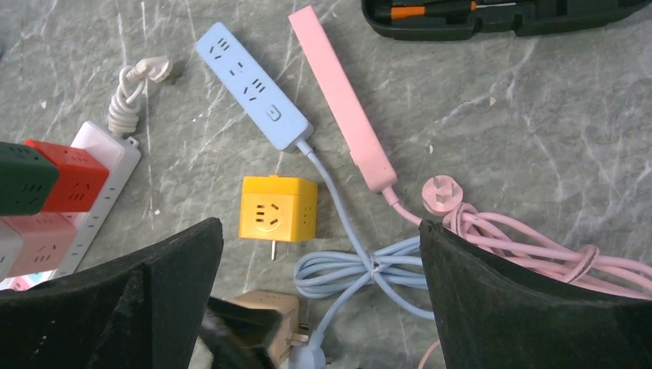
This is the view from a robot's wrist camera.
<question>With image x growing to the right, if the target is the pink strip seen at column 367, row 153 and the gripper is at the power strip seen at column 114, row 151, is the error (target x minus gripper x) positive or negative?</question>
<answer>Positive.</answer>
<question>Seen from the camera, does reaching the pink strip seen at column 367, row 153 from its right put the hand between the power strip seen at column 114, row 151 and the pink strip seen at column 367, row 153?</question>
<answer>No.</answer>
